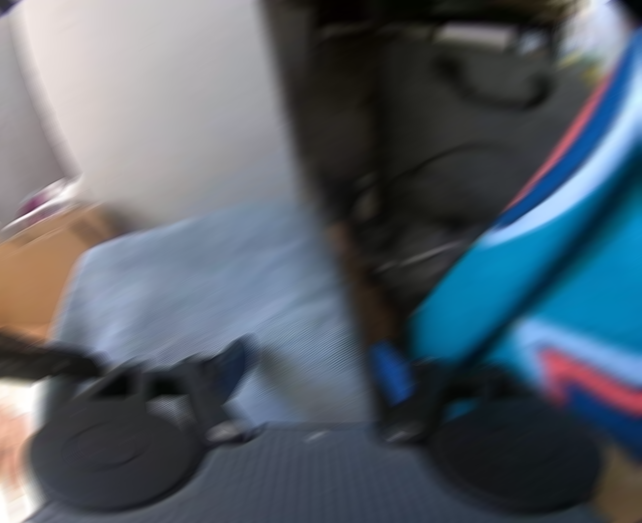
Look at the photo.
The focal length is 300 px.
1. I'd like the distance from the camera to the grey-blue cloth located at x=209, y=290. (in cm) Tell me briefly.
19.2 cm or so.
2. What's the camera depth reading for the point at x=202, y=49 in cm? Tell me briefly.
I'd estimate 17.5 cm.
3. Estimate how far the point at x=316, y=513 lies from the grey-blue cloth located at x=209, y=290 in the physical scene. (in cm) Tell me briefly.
Straight line: 17.4 cm.
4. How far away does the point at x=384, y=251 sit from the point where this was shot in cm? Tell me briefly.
I'd say 41.7 cm.
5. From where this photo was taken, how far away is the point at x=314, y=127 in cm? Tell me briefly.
The depth is 48.9 cm.
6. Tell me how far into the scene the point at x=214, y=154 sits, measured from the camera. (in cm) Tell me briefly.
The camera is 24.4 cm from the point at x=214, y=154.
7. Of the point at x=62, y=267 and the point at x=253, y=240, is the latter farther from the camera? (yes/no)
no
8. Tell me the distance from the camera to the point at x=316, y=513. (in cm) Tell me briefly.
I'd estimate 3.6 cm.
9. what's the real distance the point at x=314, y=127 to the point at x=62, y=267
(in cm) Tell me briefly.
My estimate is 46.0 cm.
